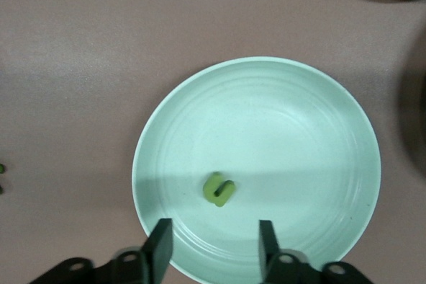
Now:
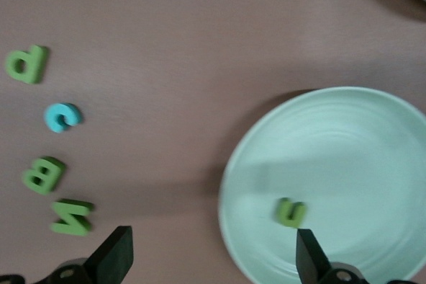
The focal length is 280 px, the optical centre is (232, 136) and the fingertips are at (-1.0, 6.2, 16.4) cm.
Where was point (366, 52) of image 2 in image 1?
[306, 29]
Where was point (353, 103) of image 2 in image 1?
[283, 78]
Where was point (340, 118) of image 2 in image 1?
[270, 94]
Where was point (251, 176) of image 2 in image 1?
[171, 148]
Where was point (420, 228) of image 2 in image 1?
[347, 218]
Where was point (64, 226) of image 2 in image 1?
out of view
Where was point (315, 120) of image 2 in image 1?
[244, 94]
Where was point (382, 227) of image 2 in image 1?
[312, 214]
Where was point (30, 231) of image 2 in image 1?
out of view
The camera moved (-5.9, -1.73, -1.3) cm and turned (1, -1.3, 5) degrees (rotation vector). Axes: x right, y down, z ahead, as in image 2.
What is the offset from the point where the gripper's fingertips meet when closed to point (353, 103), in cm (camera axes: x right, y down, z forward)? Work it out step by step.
Match in image 1: (283, 78)
Lens distortion: small
Corrected for the turn = (283, 78) rotated by (-1, 1.3, -5) degrees = (284, 78)
Disparity in x = 284 - 353 = -69 px
Pixels from centre = 284 - 232 = 52 px
Depth = (focal length * move right - pixels from centre * move ahead) / disparity = (280 * (-5.9) - 52 * (-1.3)) / (-69) = (-1652 - (-67.6)) / (-69) = -1584.4 / (-69) = 23.0 cm
Right of the camera = (x - centre x) * depth / focal length = (353 - 232) * 23.0 / 280 = 9.9 cm
Down from the camera = (y - centre y) * depth / focal length = (103 - 136) * 23.0 / 280 = -2.7 cm
From the fingertips = (right, down, depth) - fingertips = (9.9, -2.7, 23.0) - (-1.0, 6.2, 16.4) = (10.9, -8.9, 6.6) cm
Between the fingers? no
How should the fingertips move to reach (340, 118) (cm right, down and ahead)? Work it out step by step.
Match in image 1: (270, 94)
Lens distortion: small
Corrected for the turn = (270, 94) rotated by (-1, 1.3, -5) degrees = (273, 95)
Disparity in x = 273 - 340 = -67 px
Pixels from centre = 273 - 232 = 41 px
Depth = (focal length * move right - pixels from centre * move ahead) / disparity = (280 * (-5.9) - 41 * (-1.3)) / (-67) = (-1652 - (-53.3)) / (-67) = -1598.7 / (-67) = 23.9 cm
Right of the camera = (x - centre x) * depth / focal length = (340 - 232) * 23.9 / 280 = 9.2 cm
Down from the camera = (y - centre y) * depth / focal length = (118 - 136) * 23.9 / 280 = -1.5 cm
From the fingertips = (right, down, depth) - fingertips = (9.2, -1.5, 23.9) - (-1.0, 6.2, 16.4) = (10.2, -7.7, 7.5) cm
Between the fingers? no
